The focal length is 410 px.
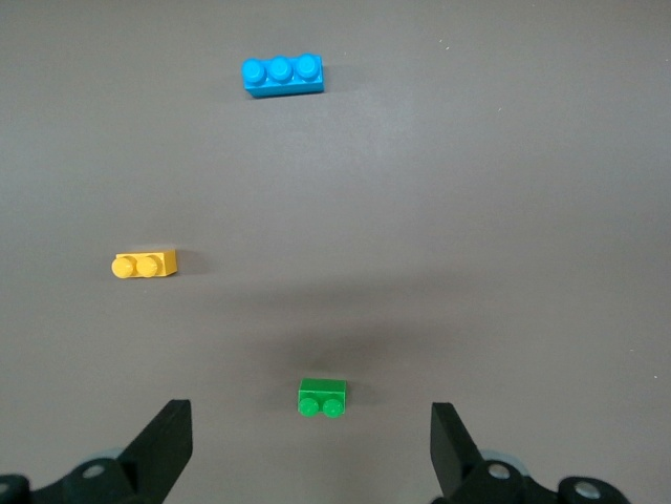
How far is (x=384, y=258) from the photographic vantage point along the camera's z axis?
1.804 feet

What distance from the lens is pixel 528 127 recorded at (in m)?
0.521

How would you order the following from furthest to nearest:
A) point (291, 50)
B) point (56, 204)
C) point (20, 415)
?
1. point (20, 415)
2. point (56, 204)
3. point (291, 50)

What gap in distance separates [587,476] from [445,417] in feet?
2.010

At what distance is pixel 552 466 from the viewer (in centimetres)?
59.0

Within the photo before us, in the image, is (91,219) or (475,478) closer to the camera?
(475,478)

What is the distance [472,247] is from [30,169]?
1.973 feet

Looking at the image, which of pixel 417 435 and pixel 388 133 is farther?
pixel 417 435

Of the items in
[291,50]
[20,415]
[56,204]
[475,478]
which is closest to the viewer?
[475,478]

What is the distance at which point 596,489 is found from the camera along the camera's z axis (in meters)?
0.095

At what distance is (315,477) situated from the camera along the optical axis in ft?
1.970

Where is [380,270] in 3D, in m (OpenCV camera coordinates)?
(0.056, 0.019, 0.552)

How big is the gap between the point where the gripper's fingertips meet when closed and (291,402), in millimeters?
448

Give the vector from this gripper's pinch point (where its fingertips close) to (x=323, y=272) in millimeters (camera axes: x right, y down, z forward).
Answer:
(-10, -41, 390)

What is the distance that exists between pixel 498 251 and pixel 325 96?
30.7cm

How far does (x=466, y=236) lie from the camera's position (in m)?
0.544

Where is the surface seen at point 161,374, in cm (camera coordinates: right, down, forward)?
(-25.4, 16.9, 58.1)

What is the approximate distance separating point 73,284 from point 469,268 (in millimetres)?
547

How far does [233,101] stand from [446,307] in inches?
15.48

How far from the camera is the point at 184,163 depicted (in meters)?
0.536

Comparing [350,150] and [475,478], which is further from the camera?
[350,150]

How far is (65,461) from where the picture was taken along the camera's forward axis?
23.81 inches

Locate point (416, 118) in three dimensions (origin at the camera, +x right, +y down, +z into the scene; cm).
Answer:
(10.0, -17.8, 52.2)

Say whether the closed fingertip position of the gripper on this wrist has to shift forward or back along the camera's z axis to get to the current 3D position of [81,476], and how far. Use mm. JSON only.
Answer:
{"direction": "back", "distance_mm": 62}

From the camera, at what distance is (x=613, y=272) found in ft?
1.792

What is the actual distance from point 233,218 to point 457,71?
34.7cm

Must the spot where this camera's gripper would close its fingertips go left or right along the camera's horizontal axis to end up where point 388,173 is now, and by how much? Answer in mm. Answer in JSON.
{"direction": "right", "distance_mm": 75}
